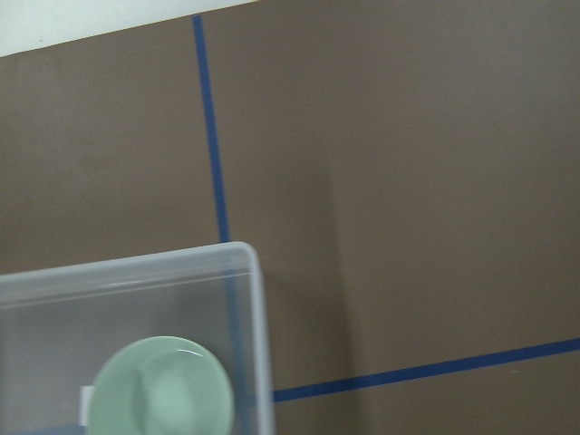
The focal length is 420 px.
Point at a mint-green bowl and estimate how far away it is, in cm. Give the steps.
Position in the image: (164, 385)
Edge pixels: (95, 385), (230, 385)
Apparent size = 230 - 95 = 135 px
Actual size ≈ 11.9 cm
Distance from the camera = focal length × actual size / apparent size = 420 × 11.9 / 135 = 37.0 cm
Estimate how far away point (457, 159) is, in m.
0.410
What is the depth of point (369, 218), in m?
0.404
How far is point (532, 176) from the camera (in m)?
0.403
